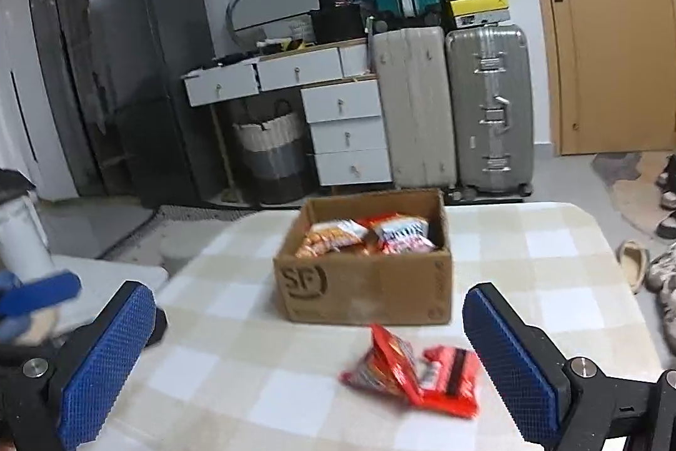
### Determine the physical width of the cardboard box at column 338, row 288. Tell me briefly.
It measures about 21.8 centimetres.

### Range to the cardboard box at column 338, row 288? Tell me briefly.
That's 47.6 centimetres.

